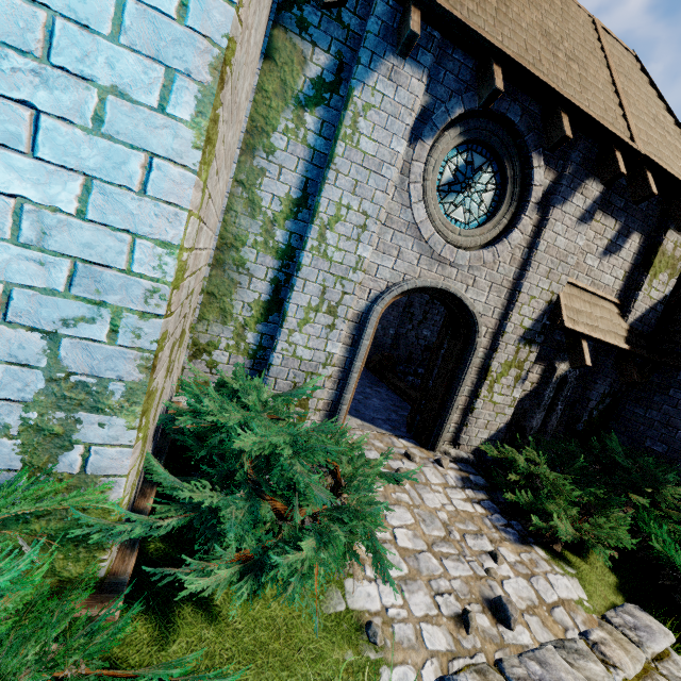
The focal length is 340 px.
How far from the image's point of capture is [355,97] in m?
4.38

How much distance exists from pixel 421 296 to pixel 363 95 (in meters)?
8.06

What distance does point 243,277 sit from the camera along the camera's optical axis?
470cm

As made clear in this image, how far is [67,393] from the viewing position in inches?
68.4

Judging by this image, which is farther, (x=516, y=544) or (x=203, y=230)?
(x=516, y=544)

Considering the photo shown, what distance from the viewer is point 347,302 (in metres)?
5.04

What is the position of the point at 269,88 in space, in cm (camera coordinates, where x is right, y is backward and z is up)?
(-88, -425, 314)

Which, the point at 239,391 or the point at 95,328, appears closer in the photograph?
the point at 95,328

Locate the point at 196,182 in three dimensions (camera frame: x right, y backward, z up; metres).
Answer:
(-0.73, -1.73, 0.80)

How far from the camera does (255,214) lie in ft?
15.0

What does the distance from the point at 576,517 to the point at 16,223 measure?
275 inches

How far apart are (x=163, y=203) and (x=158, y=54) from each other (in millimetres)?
625

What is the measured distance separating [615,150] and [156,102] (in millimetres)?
6830

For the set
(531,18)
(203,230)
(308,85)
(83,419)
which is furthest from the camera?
(531,18)

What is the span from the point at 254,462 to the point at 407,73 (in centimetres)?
509

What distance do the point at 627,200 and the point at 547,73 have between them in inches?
121

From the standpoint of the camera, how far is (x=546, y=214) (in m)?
5.79

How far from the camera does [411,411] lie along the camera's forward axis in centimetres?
736

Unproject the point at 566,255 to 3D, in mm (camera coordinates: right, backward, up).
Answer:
(4034, -6074, 1509)

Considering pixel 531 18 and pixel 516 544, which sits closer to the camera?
pixel 516 544

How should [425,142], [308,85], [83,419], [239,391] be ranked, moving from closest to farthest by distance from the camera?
[83,419], [239,391], [308,85], [425,142]

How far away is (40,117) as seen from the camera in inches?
57.1

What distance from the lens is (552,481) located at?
5.42m
